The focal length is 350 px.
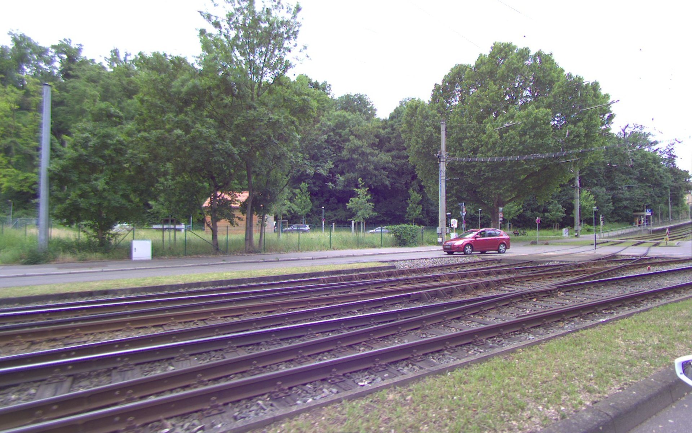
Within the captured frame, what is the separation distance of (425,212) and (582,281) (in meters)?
56.6

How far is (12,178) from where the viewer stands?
2067 inches

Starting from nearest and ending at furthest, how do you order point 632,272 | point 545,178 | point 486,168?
point 632,272, point 486,168, point 545,178

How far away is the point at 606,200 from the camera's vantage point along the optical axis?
213 feet

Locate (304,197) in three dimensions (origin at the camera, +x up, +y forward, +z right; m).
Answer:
(3.16, 54.52, -6.85)

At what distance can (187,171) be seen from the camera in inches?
801

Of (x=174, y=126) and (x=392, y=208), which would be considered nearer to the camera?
(x=174, y=126)

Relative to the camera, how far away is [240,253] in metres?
19.8

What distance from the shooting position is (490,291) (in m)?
8.83

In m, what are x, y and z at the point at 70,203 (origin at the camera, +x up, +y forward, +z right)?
(0.71, 16.49, -12.91)

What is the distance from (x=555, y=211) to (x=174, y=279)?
208 feet

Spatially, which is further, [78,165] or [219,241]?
[219,241]

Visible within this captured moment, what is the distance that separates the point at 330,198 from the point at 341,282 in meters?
53.6

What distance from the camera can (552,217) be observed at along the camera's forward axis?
66.7 meters

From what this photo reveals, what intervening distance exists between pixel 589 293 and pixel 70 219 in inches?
851

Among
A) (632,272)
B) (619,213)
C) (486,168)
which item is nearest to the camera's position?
(632,272)

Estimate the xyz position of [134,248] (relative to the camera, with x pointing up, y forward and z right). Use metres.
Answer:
(-1.35, 17.26, -10.42)

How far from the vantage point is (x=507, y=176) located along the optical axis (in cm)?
4060

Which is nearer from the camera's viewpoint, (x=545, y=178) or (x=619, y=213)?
(x=545, y=178)

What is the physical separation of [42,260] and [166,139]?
7262 mm

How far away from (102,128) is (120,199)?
3.43 meters

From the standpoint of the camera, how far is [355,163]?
56.1 metres

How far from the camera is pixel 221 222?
3661 centimetres
